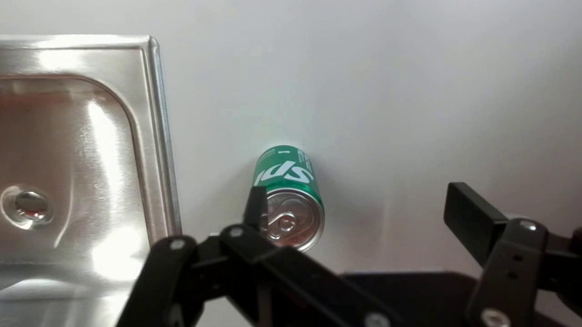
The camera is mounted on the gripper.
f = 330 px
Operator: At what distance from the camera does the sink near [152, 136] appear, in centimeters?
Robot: about 31.5 centimeters
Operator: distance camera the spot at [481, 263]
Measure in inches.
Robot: about 5.3 inches
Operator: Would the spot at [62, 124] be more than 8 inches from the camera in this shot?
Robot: yes
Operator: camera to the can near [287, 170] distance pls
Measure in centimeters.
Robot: about 26.2 centimeters
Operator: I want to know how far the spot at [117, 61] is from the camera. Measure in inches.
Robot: about 11.5 inches
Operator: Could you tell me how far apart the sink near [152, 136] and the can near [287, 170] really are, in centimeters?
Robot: about 14.3 centimeters
